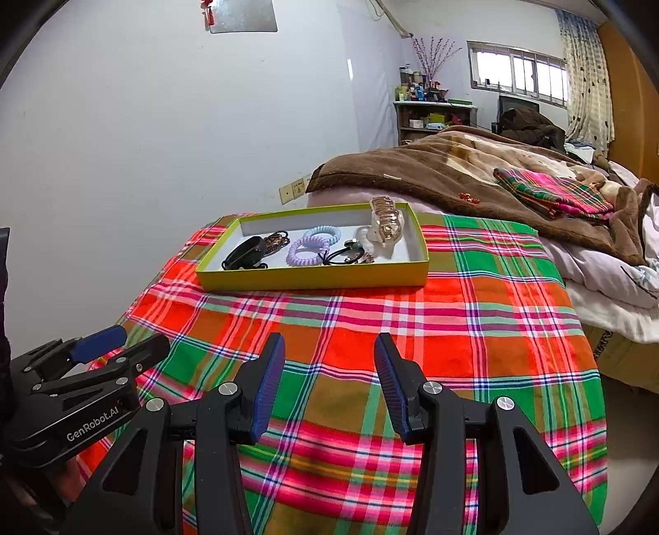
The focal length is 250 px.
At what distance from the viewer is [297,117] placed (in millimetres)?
1148

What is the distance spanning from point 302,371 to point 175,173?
93.5 cm

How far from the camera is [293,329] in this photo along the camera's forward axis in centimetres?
24.0

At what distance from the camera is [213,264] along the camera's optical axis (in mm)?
331

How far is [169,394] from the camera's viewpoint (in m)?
0.190

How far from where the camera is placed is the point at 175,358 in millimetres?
225

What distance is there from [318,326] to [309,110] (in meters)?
1.356

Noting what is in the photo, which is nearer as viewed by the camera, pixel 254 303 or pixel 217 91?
pixel 254 303

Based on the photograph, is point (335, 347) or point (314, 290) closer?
point (335, 347)

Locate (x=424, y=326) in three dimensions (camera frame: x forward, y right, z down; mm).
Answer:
(219, 89, 46)

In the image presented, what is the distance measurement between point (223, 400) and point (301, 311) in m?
0.188

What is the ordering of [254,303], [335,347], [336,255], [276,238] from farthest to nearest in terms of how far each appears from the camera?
[276,238]
[336,255]
[254,303]
[335,347]

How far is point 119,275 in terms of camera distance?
2.331 ft

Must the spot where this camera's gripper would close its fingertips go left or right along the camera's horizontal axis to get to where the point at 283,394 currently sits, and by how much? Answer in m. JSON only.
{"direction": "left", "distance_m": 0.036}

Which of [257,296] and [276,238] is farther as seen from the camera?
[276,238]

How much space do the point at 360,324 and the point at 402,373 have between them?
0.147m

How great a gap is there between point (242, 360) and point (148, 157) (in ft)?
2.902

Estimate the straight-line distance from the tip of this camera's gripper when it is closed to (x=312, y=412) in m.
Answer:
0.077

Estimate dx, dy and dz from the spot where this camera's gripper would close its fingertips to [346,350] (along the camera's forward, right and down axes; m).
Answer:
(0.082, 0.015, 0.028)

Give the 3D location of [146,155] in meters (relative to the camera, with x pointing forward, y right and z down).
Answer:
(0.659, -0.653, -0.432)

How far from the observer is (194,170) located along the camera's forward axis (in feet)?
2.766

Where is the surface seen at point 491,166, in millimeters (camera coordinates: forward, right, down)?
(675, 558, -377)

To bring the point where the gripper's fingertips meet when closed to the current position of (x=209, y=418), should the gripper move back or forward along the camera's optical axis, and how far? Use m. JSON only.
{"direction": "back", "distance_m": 0.069}

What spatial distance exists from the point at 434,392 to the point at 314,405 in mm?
125

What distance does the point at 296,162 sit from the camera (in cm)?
125.7

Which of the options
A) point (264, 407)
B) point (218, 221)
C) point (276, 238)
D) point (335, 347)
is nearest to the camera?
point (264, 407)

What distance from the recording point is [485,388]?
0.157m
